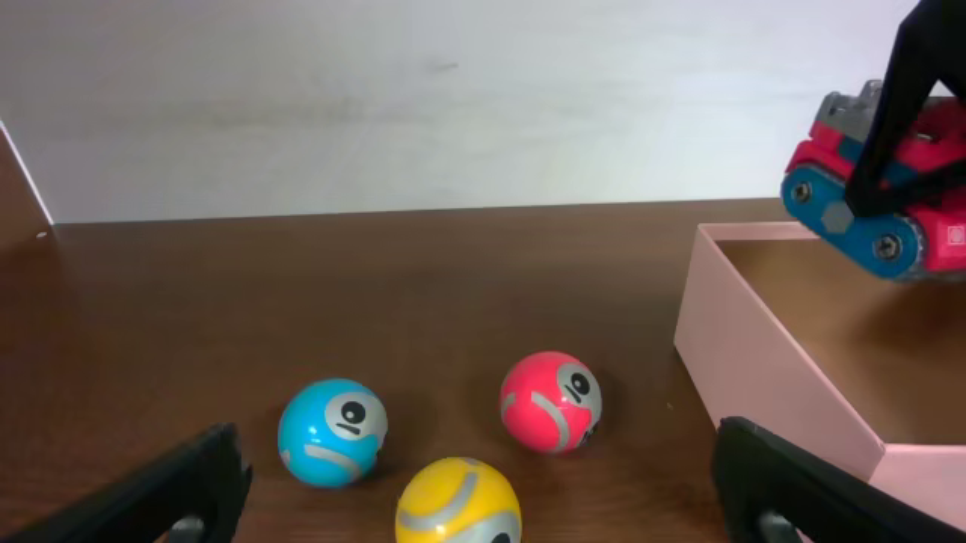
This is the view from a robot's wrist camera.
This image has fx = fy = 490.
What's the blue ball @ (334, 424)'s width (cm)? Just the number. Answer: 5.3
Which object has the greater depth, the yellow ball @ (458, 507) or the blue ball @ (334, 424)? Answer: blue ball
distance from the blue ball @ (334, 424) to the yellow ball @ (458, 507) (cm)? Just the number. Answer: 8.2
